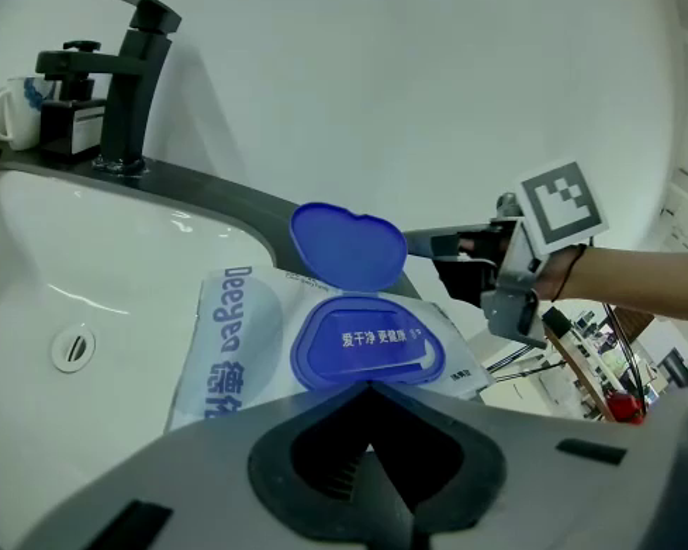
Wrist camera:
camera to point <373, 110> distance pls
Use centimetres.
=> 25.6 centimetres.
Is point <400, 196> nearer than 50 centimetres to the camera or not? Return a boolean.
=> True
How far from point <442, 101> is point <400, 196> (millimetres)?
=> 170 millimetres.
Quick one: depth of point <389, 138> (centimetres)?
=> 28.6 centimetres.
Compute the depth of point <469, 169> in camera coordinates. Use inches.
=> 13.1 inches.
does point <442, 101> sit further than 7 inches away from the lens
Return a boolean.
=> True
